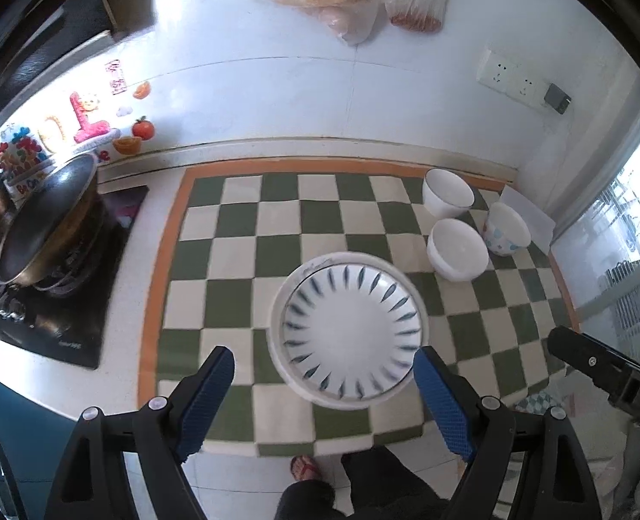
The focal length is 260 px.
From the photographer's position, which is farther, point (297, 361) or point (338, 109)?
point (338, 109)

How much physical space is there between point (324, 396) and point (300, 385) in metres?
0.030

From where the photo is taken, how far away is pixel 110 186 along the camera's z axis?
49.1 cm

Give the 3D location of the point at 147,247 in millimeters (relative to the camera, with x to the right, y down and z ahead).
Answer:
(-316, -27, 407)

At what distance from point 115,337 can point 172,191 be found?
0.318 metres

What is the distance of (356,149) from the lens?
558 mm

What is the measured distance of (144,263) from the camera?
389 millimetres

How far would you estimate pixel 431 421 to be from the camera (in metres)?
0.294

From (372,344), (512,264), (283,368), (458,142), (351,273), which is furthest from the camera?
(458,142)

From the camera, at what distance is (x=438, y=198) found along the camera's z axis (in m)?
0.446

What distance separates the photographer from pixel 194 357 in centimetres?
31.9

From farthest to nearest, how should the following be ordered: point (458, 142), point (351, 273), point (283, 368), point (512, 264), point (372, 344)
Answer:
point (458, 142) → point (512, 264) → point (351, 273) → point (372, 344) → point (283, 368)

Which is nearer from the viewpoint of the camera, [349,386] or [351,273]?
[349,386]

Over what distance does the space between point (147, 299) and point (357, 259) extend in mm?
336

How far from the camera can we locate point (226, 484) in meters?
0.718

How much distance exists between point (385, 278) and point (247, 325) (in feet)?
0.675

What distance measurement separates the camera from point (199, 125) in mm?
468

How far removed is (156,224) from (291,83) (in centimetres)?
37.2

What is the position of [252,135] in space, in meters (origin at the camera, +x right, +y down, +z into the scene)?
(-0.146, -0.272, 0.516)

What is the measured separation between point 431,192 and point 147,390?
1.895 feet

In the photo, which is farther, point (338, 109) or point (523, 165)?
point (523, 165)

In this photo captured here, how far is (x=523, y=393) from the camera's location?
1.027 feet

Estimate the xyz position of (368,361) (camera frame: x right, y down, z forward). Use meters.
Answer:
(0.061, 0.128, 0.313)
